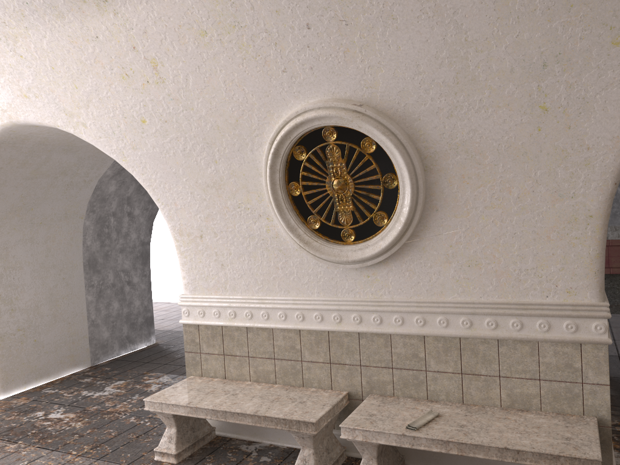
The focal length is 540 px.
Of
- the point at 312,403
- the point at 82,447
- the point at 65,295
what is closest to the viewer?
the point at 312,403

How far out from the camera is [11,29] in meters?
4.00

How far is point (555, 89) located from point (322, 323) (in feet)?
7.52

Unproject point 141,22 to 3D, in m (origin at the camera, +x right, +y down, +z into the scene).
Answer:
(-1.14, -1.43, 3.65)

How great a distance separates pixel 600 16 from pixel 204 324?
363 cm

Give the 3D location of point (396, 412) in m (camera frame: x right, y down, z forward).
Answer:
(0.59, 1.22, 3.66)

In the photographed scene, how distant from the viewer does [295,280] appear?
14.0 feet

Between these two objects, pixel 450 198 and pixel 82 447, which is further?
pixel 82 447

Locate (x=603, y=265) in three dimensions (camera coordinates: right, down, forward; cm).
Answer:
(181, 20, 332)

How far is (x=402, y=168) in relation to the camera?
3577 mm

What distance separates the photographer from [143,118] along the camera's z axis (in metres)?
4.27

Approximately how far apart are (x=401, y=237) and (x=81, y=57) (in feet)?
8.97

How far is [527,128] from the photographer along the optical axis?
10.6ft

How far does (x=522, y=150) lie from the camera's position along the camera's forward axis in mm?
3308

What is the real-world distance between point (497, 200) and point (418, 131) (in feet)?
2.23

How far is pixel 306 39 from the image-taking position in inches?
134

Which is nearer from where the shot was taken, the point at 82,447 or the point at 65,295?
the point at 82,447

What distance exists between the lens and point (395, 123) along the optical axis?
11.5 feet

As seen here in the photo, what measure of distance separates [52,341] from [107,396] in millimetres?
1306

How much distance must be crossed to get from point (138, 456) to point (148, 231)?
4374mm

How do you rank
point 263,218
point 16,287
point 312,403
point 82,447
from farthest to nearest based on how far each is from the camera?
point 16,287
point 82,447
point 263,218
point 312,403

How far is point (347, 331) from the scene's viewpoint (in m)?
4.08

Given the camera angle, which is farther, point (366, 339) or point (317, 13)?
point (366, 339)
